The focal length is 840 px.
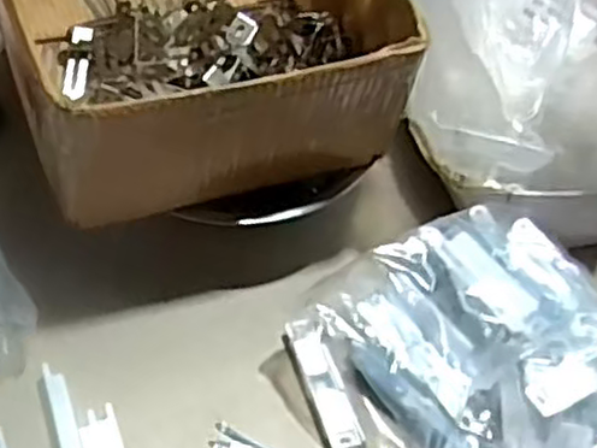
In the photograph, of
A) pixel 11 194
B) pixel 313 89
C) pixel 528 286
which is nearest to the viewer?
pixel 313 89

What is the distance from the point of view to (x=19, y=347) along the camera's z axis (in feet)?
1.887

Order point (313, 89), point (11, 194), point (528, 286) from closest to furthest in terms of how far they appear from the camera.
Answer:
point (313, 89) < point (528, 286) < point (11, 194)

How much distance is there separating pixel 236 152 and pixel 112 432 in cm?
20.0

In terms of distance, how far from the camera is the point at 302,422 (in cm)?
58.9

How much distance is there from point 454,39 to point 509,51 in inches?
1.80

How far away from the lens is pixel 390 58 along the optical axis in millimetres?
542

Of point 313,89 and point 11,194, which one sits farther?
point 11,194

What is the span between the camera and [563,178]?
66.8cm

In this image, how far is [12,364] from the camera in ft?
1.868

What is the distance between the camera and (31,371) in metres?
0.569

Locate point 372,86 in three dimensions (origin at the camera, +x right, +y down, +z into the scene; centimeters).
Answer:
(4.5, -8.9, 55.8)

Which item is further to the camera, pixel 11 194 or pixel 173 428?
pixel 11 194

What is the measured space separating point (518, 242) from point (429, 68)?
0.158 metres

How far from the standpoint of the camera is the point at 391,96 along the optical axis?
1.892 ft

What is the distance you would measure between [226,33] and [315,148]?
11.4 centimetres

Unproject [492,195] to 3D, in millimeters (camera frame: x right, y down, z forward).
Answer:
(137, -22, 656)

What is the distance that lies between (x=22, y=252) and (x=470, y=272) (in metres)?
0.361

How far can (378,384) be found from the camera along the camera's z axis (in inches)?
23.58

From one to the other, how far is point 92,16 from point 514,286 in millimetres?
384

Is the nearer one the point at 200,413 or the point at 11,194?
the point at 200,413

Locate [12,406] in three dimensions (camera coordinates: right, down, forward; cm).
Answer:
(-19.5, 12.6, 55.5)

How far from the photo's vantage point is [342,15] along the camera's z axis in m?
0.652
